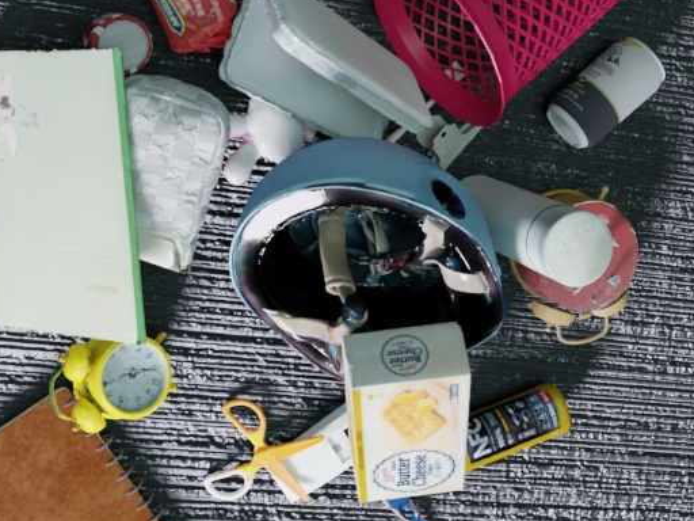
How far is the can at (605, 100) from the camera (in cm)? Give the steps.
Edges: (558, 135), (652, 51)
Real span across the view ≈ 12.8 cm
Span in pixels = √((652 - 558)² + (135 - 51)²) = 126 px
Focal length ≈ 1240 px
Distance = focal length · real span / span in pixels = 1240 · 12.8 / 126 = 126.0 cm
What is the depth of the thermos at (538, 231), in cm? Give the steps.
Edges: (466, 189), (614, 243)
Real span across the view ≈ 14.6 cm
Span in pixels = √((614 - 466)² + (243 - 189)²) = 158 px
Distance = focal length · real span / span in pixels = 1240 · 14.6 / 158 = 114.6 cm
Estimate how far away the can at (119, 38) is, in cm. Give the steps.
Edges: (92, 20), (149, 59)
Real span across the view ≈ 6.2 cm
Span in pixels = √((149 - 92)² + (59 - 20)²) = 69 px
Distance = focal length · real span / span in pixels = 1240 · 6.2 / 69 = 111.4 cm
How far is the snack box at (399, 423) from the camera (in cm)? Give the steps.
Edges: (407, 326), (407, 497)
Real span across the view ≈ 15.5 cm
Span in pixels = 497 - 326 = 171 px
Distance = focal length · real span / span in pixels = 1240 · 15.5 / 171 = 112.4 cm
